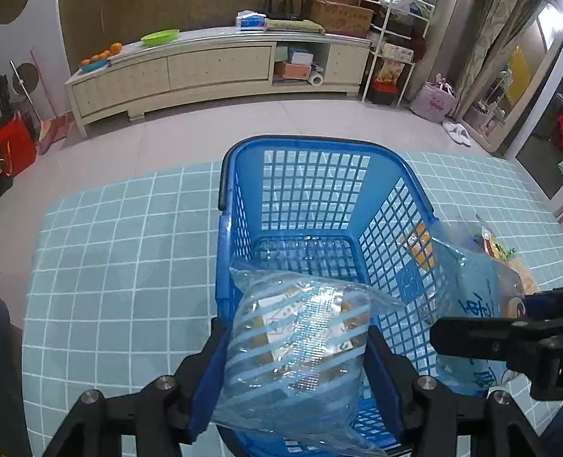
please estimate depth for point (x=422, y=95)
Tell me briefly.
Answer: 1484 mm, roughly.
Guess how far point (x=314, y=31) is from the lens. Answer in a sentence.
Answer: Its depth is about 1192 mm.
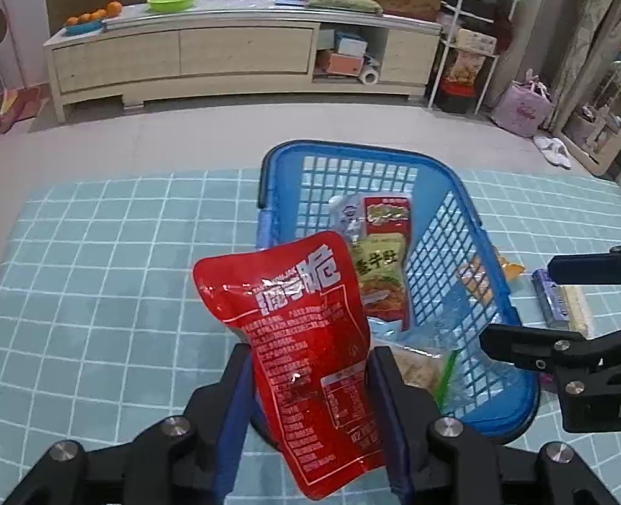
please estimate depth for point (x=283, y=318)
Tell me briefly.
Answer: 118 mm, roughly.
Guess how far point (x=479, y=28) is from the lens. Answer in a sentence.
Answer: Its depth is about 1409 mm.
